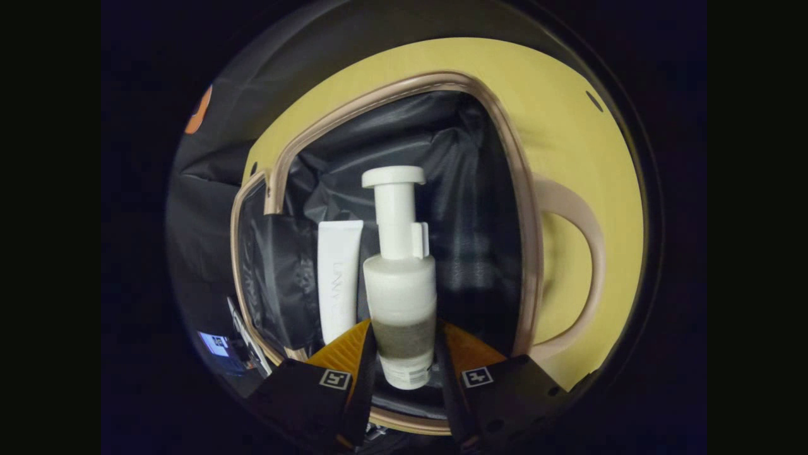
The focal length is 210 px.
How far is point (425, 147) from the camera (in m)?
0.170
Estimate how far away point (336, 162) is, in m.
0.213
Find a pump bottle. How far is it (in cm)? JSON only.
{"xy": [398, 278], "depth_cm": 9.3}
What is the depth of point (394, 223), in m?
0.098
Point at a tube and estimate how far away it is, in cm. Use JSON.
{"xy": [338, 278], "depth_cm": 20.7}
